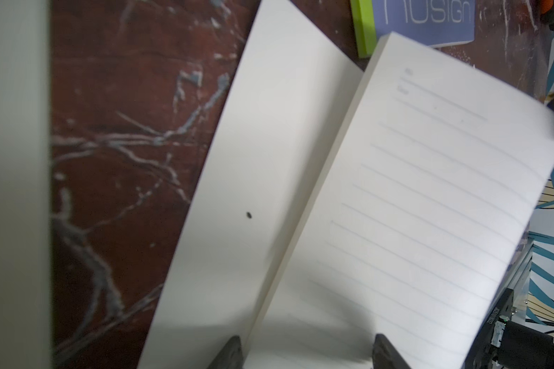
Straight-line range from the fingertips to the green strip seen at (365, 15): 6 inches.
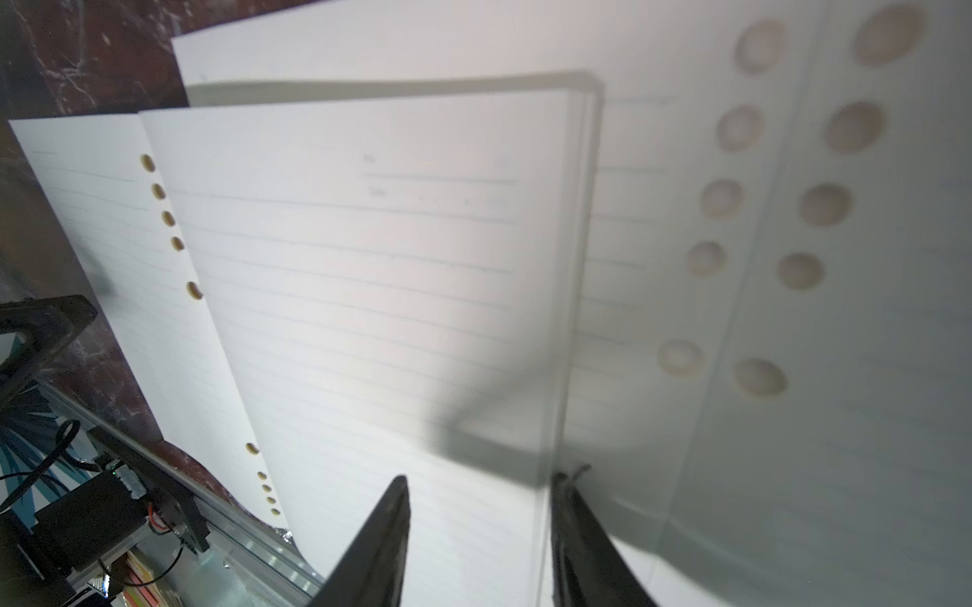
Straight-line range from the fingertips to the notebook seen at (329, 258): 3 inches.
